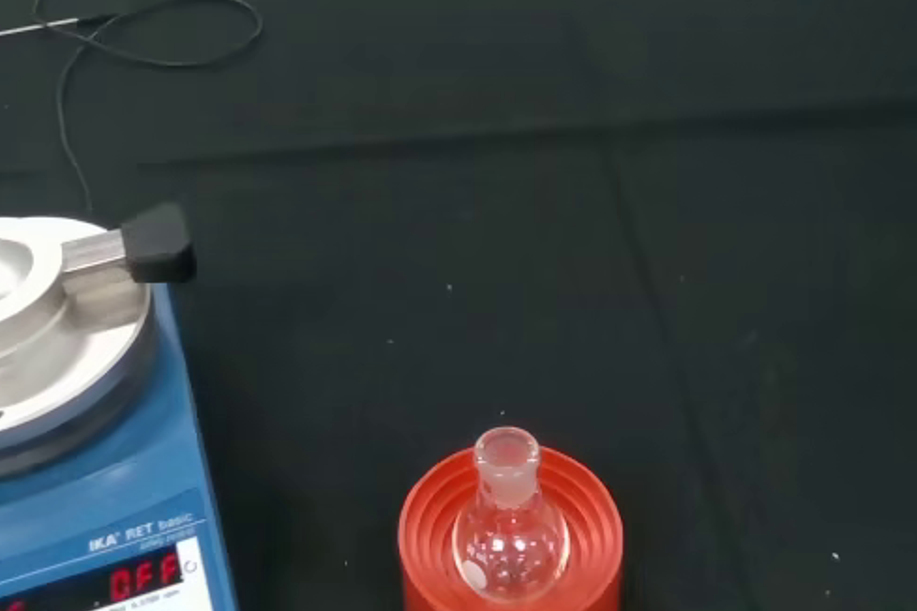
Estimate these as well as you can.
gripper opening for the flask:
0.043 m
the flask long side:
0.070 m
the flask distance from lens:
0.468 m
